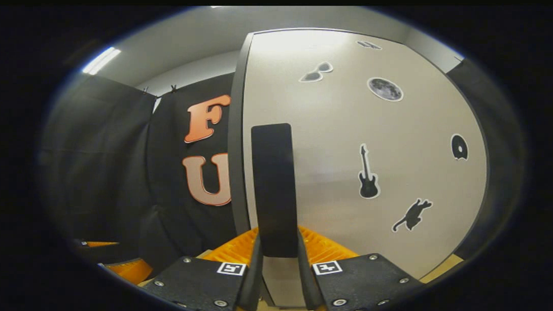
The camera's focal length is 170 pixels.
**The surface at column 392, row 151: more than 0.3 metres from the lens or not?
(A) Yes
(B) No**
B

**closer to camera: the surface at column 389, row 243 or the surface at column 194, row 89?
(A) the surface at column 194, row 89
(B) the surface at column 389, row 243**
B

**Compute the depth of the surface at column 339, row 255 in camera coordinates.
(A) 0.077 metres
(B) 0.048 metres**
A

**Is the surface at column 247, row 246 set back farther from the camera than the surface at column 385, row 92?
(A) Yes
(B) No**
B

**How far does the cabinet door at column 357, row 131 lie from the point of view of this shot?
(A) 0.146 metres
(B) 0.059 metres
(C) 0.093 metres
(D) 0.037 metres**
A

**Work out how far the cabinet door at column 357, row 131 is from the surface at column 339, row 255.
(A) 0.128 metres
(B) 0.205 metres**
A

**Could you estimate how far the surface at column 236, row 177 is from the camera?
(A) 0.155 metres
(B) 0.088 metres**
A

